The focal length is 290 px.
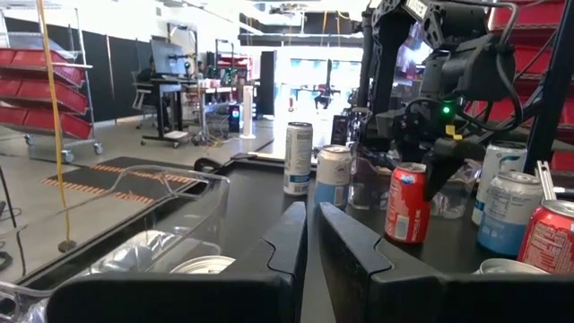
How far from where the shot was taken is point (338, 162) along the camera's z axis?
0.535m

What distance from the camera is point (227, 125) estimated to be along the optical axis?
4.556 metres

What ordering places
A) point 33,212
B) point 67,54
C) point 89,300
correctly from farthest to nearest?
point 67,54 → point 33,212 → point 89,300

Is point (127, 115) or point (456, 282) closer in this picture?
point (456, 282)

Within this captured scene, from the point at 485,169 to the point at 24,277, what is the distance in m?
0.674

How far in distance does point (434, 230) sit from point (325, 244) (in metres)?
0.479

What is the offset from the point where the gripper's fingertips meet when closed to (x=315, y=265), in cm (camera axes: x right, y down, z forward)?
(2.5, 11.7, 28.3)

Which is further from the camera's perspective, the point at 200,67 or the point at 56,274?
the point at 200,67

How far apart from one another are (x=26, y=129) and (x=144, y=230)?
399.8 cm

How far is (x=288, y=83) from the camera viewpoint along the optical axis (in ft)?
14.967

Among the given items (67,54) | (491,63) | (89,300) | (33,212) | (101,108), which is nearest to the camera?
(89,300)

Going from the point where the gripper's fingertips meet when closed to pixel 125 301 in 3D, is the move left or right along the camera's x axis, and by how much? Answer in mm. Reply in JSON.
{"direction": "left", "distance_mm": 30}

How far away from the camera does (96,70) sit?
412.7cm

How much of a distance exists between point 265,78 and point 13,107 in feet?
10.180

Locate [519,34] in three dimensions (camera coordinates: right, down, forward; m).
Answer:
(1.644, -0.927, 2.050)

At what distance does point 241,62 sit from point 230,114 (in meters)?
0.830

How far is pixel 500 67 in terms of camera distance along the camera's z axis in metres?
0.328

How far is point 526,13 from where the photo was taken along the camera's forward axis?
6.475 feet

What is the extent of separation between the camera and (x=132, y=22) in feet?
14.589

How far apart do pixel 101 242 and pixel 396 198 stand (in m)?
0.437

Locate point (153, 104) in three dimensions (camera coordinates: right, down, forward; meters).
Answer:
(-1.870, -0.827, 3.990)

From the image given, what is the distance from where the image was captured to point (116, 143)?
3991mm

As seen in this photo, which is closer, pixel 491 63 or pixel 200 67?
pixel 491 63

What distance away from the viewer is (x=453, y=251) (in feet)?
1.429

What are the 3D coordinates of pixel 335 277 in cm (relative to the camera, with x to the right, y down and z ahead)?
(1.4, 3.3, 8.5)

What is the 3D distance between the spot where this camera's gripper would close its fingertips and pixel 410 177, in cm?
36.3

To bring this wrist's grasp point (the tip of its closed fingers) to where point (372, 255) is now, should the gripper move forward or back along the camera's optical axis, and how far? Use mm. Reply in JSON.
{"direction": "back", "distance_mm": 45}
